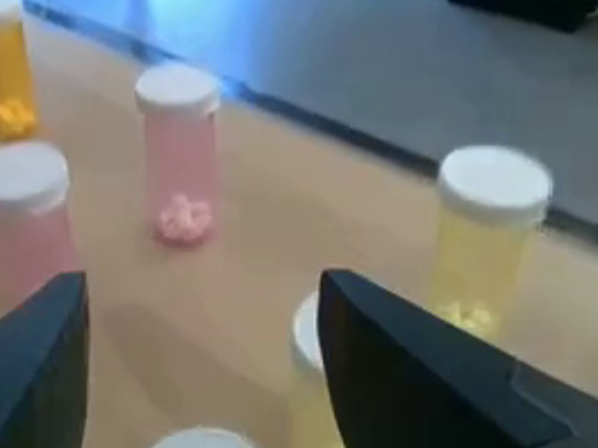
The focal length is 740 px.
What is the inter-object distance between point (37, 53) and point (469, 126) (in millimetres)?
1920

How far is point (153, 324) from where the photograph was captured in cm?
23.4

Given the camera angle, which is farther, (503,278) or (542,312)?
(542,312)

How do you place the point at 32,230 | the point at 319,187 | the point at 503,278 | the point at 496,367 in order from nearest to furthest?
the point at 496,367
the point at 32,230
the point at 503,278
the point at 319,187

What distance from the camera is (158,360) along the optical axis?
0.732 ft

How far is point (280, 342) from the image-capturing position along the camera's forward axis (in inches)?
9.19

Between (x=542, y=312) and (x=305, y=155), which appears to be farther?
(x=305, y=155)

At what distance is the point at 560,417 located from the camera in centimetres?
7.1

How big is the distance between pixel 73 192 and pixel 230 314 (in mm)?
87

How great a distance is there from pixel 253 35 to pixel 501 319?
241.5 cm

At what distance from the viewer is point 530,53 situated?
2.527 meters

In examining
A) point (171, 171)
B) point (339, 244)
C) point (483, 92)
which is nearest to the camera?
point (171, 171)

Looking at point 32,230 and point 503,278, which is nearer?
point 32,230

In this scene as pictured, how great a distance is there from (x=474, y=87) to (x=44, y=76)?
2.126 metres

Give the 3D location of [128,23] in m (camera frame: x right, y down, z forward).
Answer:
(-0.614, -0.724, 2.566)

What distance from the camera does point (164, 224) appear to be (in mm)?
260

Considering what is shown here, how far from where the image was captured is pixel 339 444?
207 millimetres

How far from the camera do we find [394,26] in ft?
8.607

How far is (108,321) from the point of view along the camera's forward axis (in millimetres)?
232

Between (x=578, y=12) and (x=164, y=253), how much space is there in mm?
2643

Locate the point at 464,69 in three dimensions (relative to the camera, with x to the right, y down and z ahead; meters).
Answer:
(0.503, -0.488, 2.426)

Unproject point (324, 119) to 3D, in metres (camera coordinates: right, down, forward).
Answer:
(0.063, -0.302, 2.160)
